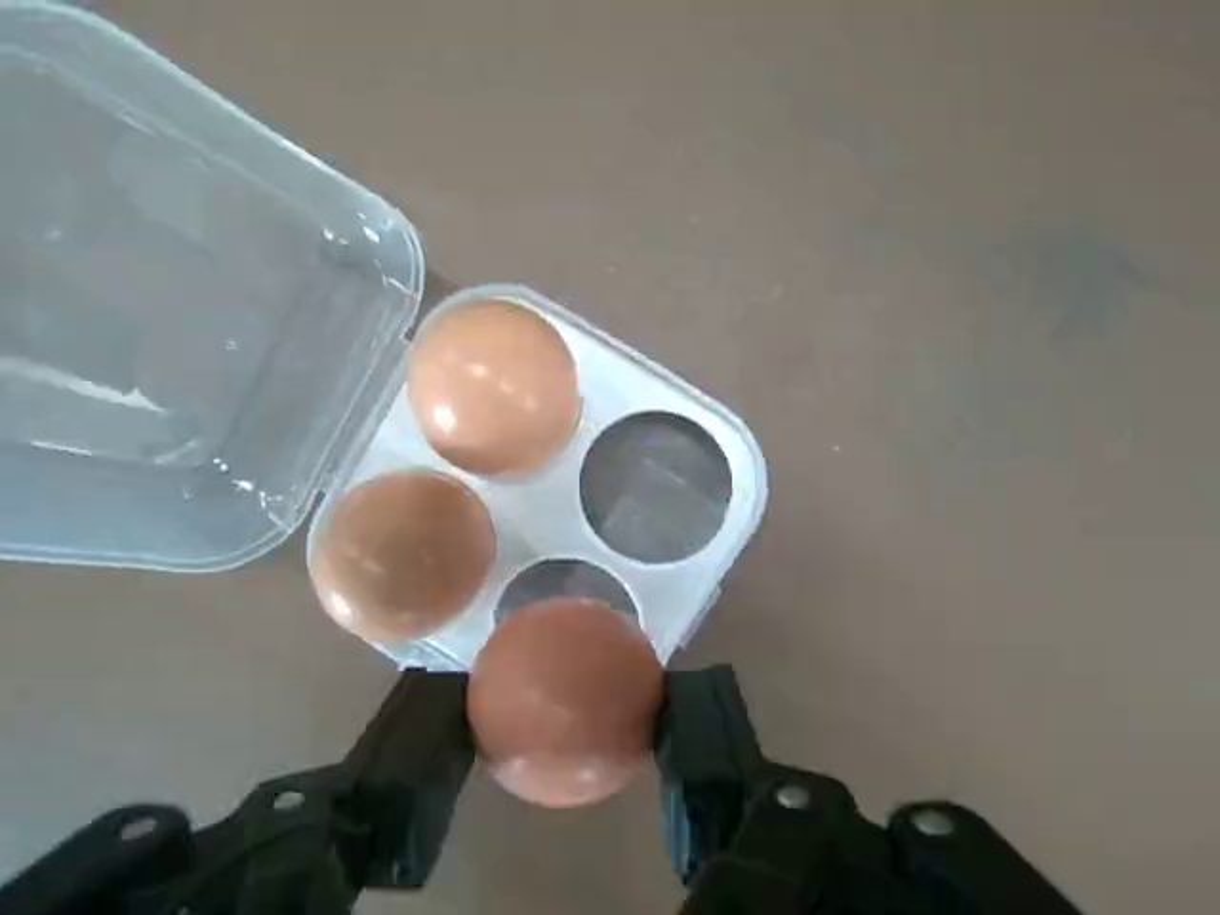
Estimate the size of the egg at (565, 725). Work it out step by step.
Real size ≈ 3.5 cm
Opposite edges: (565, 597), (565, 807)
Apparent size = 807 - 597 = 210 px
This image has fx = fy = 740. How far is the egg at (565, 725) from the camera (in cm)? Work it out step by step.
Depth = focal length × real size / apparent size = 740 × 3.5 / 210 = 12.3 cm
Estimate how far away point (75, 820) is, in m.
0.245
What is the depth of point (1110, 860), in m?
0.229
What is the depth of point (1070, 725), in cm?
22.6
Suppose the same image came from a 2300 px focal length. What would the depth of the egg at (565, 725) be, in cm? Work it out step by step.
Depth = focal length × real size / apparent size = 2300 × 3.5 / 210 = 38.3 cm
